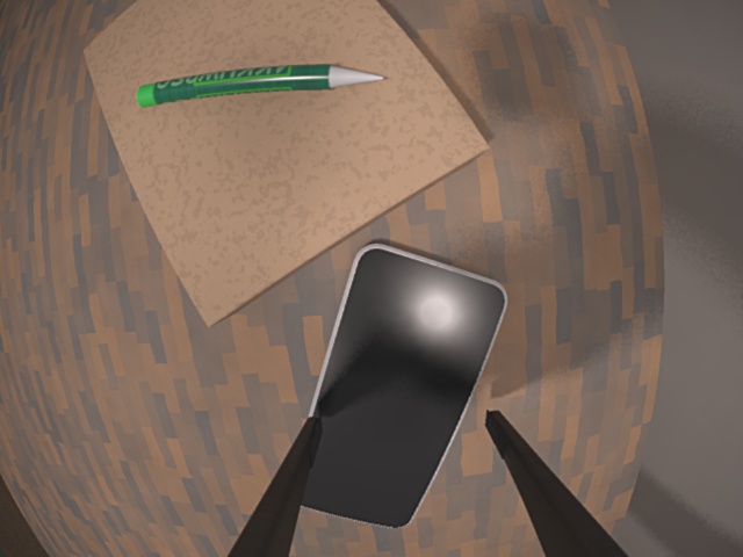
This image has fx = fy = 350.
Tell me how to nudge the arm so it's aiming right at the box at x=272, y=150.
(A) right by 6 centimeters, down by 12 centimeters (B) right by 6 centimeters, up by 12 centimeters (C) left by 6 centimeters, up by 12 centimeters (D) left by 6 centimeters, down by 12 centimeters
Answer: C
What left-right and up-down translation of the end effector aligns it with the pen, leaving depth alone?
(A) left by 6 centimeters, up by 15 centimeters (B) right by 6 centimeters, down by 15 centimeters (C) right by 6 centimeters, up by 15 centimeters (D) left by 6 centimeters, down by 15 centimeters
Answer: A
The phone — how far ahead of the fingertips along the approach axis? Roughly is fine.
Answer: 1 centimeter.
Is point x=207, y=352 sitting left or right of the fingertips?
(A) right (B) left
Answer: B
Move the end effector until it points at point x=417, y=199 — how far in each direction, sideways and vertical?
(A) right by 1 centimeter, down by 10 centimeters (B) right by 1 centimeter, up by 10 centimeters
Answer: B
Would moving the gripper 0.7 centimeters in its pointing direction leave it still before point x=192, y=403?
(A) No (B) Yes
Answer: B
Looking at the image, how far left or right of the fingertips is point x=192, y=403?
(A) left by 12 centimeters (B) right by 12 centimeters
Answer: A
